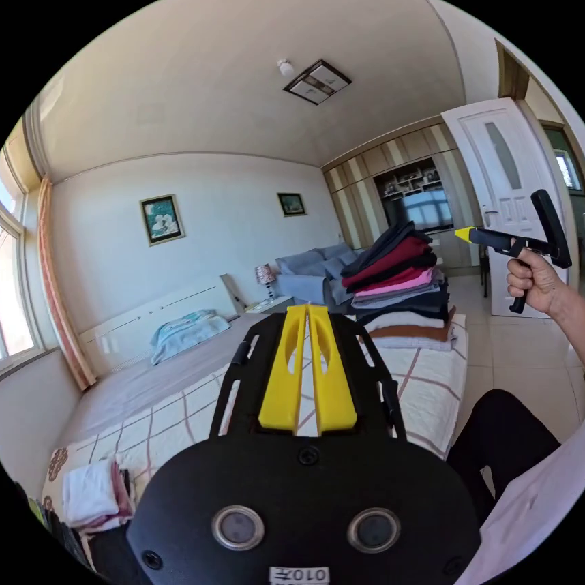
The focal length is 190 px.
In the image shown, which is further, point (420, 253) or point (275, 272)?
point (275, 272)

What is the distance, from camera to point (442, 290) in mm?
501

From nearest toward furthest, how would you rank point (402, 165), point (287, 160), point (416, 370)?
1. point (416, 370)
2. point (402, 165)
3. point (287, 160)

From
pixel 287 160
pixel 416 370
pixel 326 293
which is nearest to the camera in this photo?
pixel 416 370

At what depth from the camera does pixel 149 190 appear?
1.957 m

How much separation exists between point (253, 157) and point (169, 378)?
3.537 m

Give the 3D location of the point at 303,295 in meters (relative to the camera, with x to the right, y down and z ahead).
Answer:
(0.136, 0.038, 2.489)

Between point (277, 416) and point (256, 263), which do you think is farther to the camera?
point (256, 263)

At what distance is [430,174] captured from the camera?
2637 millimetres

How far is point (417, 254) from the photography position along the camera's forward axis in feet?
1.681

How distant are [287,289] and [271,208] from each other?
4.773ft

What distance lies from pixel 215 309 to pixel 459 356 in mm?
2412

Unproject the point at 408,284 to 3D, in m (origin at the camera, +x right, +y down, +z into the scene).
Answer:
(0.357, -0.030, 0.524)

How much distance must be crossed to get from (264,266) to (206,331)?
4.220 feet

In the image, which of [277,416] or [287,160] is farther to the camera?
[287,160]

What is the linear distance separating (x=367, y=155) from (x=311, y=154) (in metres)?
1.123

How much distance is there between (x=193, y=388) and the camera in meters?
0.824

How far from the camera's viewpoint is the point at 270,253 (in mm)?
2992

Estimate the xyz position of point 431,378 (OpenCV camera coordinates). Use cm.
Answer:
(41.2, 24.6, 43.7)

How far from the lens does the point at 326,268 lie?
10.252ft

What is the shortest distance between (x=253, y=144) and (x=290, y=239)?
179.4cm

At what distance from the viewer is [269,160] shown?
10.313 feet

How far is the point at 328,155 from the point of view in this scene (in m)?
3.436
